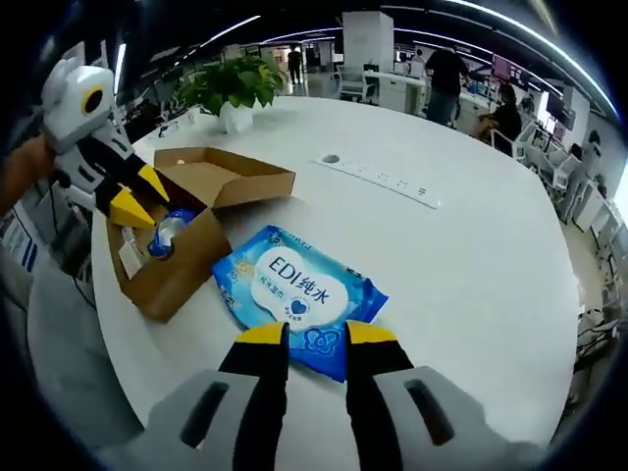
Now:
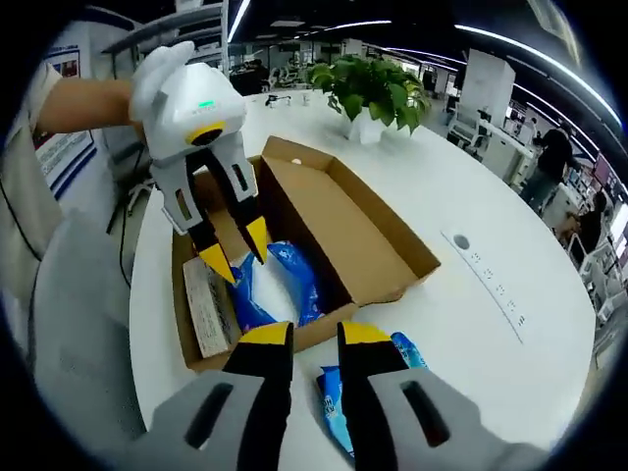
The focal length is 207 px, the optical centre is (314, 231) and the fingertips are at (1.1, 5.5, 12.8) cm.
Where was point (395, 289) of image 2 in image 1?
[257, 199]
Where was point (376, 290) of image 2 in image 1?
[235, 201]
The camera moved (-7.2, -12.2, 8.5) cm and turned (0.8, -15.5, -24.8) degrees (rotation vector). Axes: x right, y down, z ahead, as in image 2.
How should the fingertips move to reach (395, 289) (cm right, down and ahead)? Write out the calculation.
In image 1: (257, 199)
Lens distortion: too large to triangulate
Estimated depth ~ 21.0 cm
Right of the camera ~ 9.0 cm
Down from the camera ~ 6.4 cm
Offset = (right, down, depth) - fingertips = (9.0, 6.4, 21.0) - (1.1, 5.5, 12.8) = (7.9, 0.9, 8.2) cm
Is that point where the fingertips would close? no
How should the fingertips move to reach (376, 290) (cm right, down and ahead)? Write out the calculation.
In image 1: (235, 201)
Lens distortion: too large to triangulate
Estimated depth ~ 19.1 cm
Right of the camera ~ 6.0 cm
Down from the camera ~ 5.8 cm
Offset = (right, down, depth) - fingertips = (6.0, 5.8, 19.1) - (1.1, 5.5, 12.8) = (4.9, 0.3, 6.3) cm
Is that point where the fingertips would close? no
